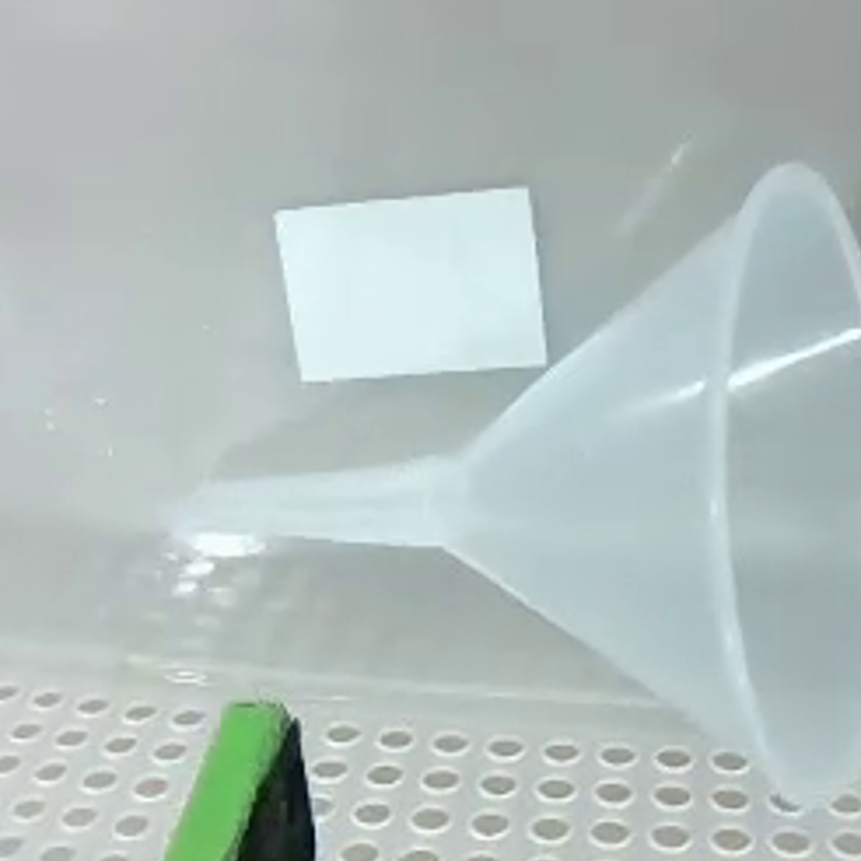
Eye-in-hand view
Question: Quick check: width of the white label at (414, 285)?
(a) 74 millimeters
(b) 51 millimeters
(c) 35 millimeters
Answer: c

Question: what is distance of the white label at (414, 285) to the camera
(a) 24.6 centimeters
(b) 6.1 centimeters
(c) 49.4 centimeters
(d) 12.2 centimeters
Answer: a

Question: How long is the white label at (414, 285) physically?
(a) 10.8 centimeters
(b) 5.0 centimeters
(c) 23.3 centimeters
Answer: b

